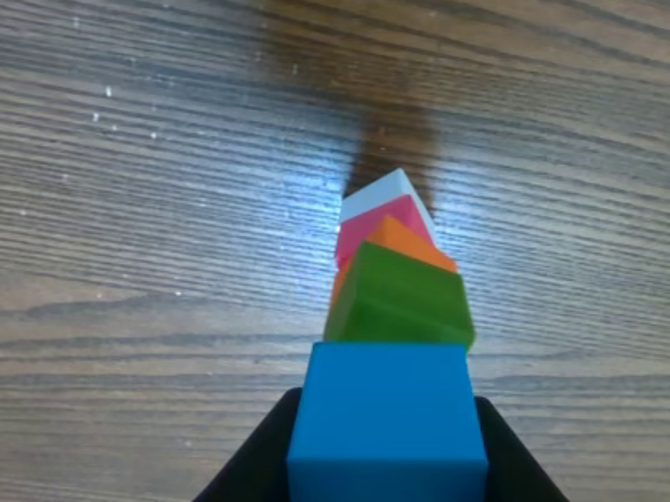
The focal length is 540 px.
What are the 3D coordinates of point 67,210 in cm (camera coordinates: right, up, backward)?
(-10.2, 1.6, -21.9)

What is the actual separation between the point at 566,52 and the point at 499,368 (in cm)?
13.2

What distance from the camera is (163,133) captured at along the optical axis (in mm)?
203

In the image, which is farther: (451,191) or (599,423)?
(599,423)

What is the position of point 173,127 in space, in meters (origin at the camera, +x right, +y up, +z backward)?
(-0.057, 0.044, -0.201)

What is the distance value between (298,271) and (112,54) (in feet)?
0.332

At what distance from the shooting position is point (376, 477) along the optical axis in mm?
76

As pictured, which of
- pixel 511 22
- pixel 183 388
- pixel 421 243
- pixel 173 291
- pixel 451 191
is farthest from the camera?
pixel 183 388

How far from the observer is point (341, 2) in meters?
0.178

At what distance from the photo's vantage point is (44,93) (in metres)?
0.200

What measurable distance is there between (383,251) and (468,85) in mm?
89

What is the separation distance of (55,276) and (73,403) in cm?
6.7

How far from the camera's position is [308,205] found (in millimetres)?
209

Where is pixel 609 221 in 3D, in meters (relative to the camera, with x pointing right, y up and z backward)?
(0.106, 0.011, -0.201)

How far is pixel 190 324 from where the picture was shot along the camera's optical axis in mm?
237

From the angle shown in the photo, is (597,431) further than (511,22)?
Yes

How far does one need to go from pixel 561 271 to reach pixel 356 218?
0.092 metres

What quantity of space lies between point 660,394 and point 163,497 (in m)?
0.248

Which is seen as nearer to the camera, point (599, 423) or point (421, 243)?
point (421, 243)

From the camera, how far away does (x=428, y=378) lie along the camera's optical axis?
3.50 inches

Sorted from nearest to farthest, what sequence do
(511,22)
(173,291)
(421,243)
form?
(421,243) → (511,22) → (173,291)

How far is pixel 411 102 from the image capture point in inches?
7.46

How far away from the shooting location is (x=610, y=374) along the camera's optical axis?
0.230m
